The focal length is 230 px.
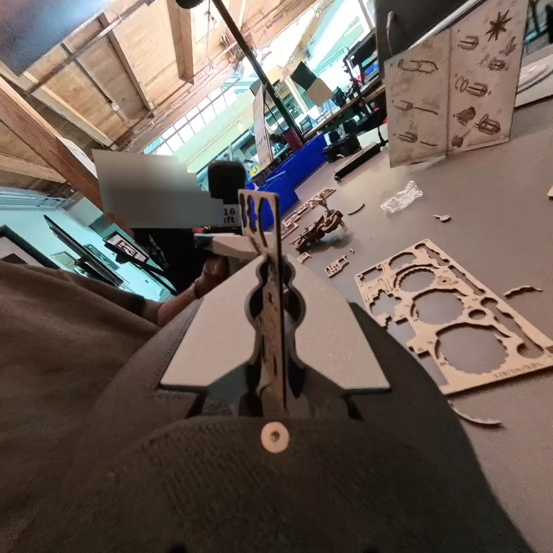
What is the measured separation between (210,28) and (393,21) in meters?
6.44

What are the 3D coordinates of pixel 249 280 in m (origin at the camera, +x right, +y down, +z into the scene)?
(-0.012, 0.002, 0.106)

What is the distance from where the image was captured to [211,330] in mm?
81

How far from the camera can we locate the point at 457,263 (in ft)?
0.70

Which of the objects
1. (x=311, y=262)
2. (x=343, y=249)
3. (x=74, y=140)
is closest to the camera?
(x=343, y=249)

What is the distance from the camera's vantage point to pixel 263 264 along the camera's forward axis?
0.12 metres

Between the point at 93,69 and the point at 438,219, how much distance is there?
540.9 cm

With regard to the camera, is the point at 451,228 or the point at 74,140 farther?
the point at 74,140

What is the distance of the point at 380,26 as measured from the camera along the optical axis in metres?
0.44

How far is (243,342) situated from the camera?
0.08 m

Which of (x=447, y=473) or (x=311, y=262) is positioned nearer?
(x=447, y=473)

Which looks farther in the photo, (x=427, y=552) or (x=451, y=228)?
(x=451, y=228)

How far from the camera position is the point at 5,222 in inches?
141.66

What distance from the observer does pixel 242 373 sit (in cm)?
6.9

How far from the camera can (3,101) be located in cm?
150.4

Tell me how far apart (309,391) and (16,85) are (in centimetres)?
479.4

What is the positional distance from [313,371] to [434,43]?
0.51 metres

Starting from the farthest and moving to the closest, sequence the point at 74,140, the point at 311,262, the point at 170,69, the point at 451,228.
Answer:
the point at 170,69
the point at 74,140
the point at 311,262
the point at 451,228

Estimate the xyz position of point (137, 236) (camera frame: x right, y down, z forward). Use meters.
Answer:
(-0.814, -0.231, 1.373)

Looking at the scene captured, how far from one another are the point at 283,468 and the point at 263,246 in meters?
0.13

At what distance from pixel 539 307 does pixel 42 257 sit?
1.06m

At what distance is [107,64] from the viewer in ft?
12.10

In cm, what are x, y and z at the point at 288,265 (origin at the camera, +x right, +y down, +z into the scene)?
(0.6, -0.6, 12.1)
